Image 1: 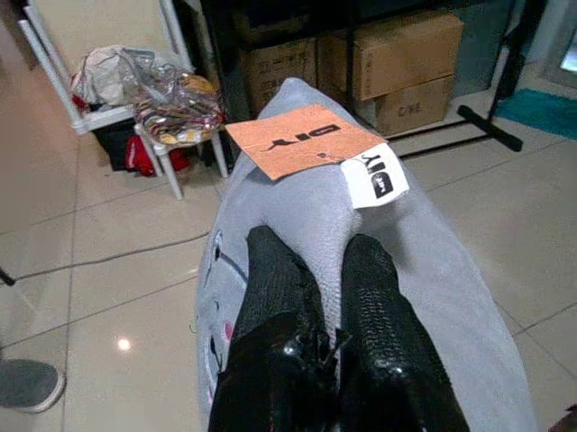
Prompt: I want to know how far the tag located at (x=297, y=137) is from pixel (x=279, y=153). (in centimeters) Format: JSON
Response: {"answer_cm": 1.6}

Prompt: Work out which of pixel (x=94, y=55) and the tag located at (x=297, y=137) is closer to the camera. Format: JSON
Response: {"answer": "tag located at (x=297, y=137)"}

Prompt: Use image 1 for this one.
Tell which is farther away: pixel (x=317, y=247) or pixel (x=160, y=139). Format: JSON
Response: {"answer": "pixel (x=160, y=139)"}

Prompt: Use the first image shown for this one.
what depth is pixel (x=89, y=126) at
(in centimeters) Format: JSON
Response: {"answer_cm": 139.3}

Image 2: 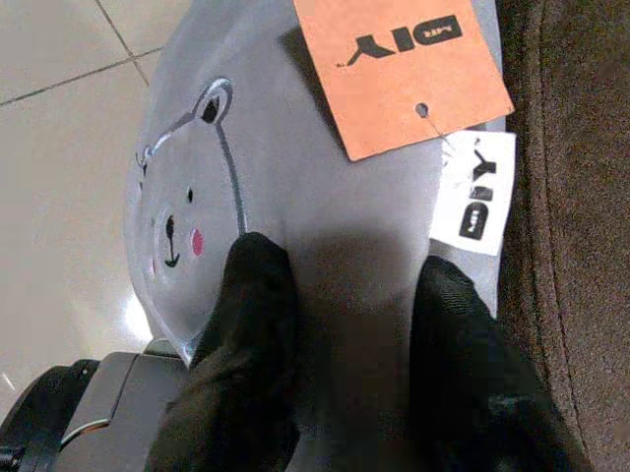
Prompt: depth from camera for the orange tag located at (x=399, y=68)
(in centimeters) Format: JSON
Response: {"answer_cm": 7.7}

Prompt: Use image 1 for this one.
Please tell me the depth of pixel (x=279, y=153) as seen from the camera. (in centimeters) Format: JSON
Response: {"answer_cm": 12.8}

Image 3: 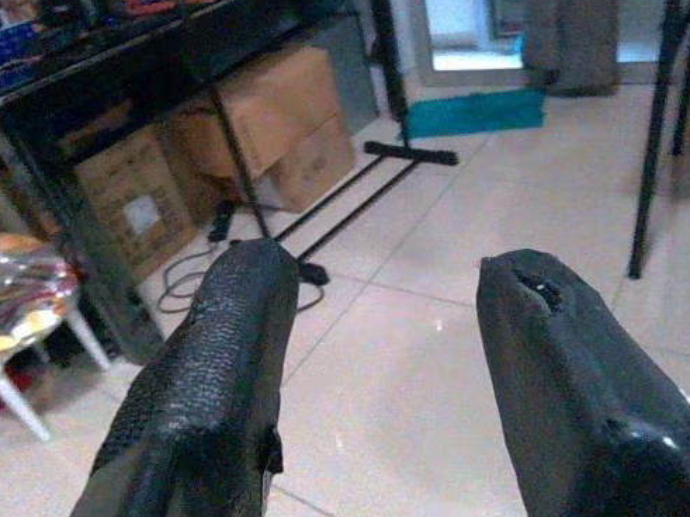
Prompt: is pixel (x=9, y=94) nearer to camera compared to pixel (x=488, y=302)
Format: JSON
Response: {"answer": false}

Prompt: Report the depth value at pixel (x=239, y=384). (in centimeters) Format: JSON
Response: {"answer_cm": 6.3}

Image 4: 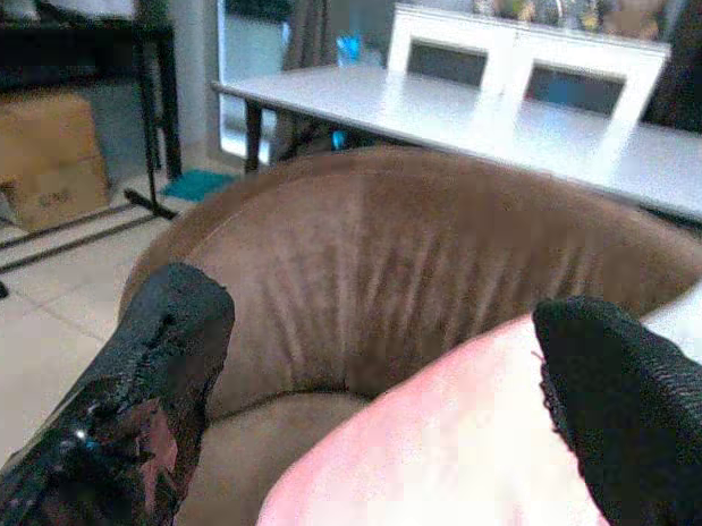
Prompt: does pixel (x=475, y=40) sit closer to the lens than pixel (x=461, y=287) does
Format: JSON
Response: {"answer": false}

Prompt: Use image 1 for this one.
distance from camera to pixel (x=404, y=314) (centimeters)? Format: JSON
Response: {"answer_cm": 6.4}

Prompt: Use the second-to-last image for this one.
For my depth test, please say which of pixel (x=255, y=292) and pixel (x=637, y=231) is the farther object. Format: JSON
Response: {"answer": "pixel (x=637, y=231)"}

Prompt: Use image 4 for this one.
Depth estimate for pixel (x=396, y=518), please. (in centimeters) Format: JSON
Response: {"answer_cm": 31.1}

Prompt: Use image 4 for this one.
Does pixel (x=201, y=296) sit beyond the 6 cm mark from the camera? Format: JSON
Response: {"answer": true}

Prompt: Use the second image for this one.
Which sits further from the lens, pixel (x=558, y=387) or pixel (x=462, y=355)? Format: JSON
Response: {"answer": "pixel (x=558, y=387)"}

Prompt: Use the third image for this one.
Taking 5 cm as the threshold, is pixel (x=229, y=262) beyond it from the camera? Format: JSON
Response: {"answer": true}

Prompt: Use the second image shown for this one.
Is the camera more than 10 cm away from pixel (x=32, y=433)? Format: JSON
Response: {"answer": true}

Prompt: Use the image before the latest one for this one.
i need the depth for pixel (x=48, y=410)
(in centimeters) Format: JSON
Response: {"answer_cm": 128.7}

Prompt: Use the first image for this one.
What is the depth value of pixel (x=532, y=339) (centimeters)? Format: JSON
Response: {"answer_cm": 89.3}

